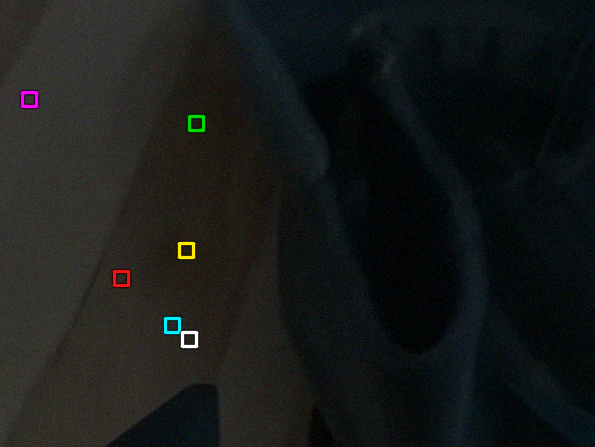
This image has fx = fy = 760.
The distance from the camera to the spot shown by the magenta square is 8.8 inches.
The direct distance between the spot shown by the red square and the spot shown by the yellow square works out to 0.8 inches.
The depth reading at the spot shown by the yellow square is 8.4 inches.
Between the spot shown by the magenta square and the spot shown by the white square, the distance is 3.3 inches.
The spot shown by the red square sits 8.1 inches from the camera.
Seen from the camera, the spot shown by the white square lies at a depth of 8.0 inches.
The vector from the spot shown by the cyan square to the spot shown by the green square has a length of 2.5 inches.
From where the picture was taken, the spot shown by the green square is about 9.1 inches away.
